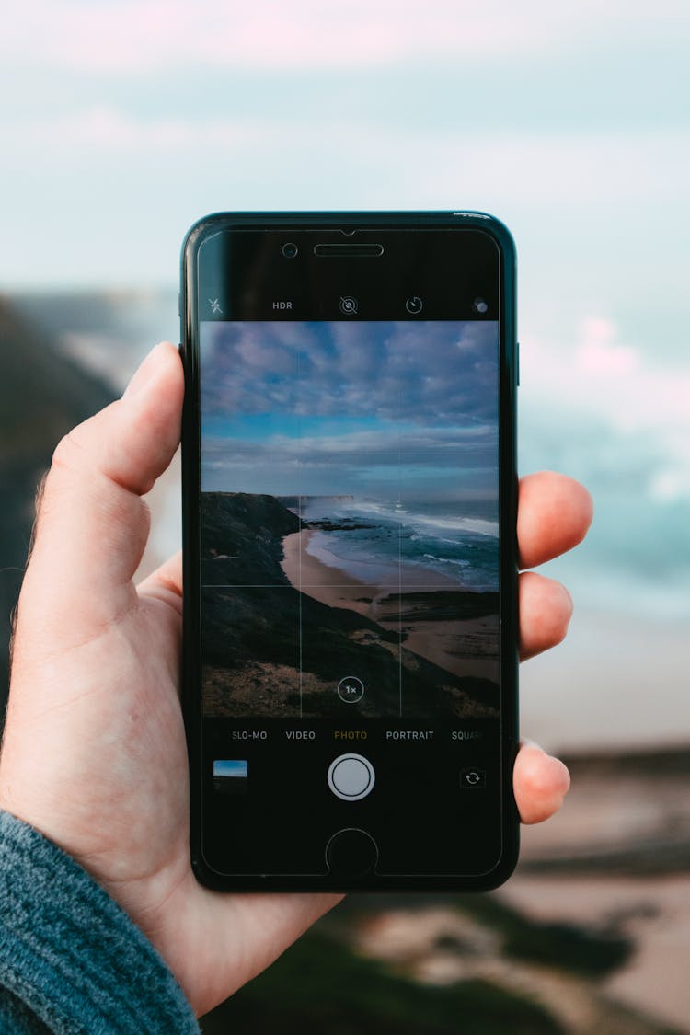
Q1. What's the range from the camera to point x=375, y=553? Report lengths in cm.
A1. 27.9 cm

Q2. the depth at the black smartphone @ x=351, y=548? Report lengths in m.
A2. 0.279 m

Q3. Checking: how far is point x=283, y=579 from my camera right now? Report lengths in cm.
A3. 28.0 cm

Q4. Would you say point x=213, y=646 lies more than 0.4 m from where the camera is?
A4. No

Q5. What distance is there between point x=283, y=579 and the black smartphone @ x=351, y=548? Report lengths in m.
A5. 0.015 m

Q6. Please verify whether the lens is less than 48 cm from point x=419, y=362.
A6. Yes

